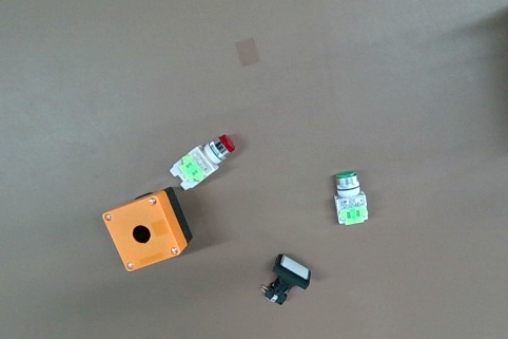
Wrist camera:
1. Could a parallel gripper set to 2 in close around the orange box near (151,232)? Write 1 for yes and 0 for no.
0
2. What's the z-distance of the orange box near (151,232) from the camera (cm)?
47.6 cm
